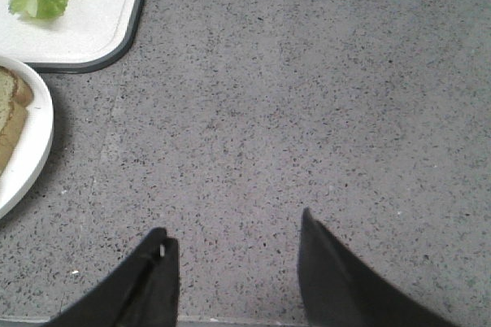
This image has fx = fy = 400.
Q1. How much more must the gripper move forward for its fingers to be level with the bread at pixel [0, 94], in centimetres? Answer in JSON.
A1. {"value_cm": 21.3}

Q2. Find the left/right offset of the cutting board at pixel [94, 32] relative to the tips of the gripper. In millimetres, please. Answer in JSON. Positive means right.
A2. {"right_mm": -131}

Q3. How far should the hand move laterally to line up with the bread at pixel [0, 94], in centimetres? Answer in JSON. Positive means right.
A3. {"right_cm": -18.4}

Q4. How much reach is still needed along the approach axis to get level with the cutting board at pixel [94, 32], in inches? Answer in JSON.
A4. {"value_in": 11.6}

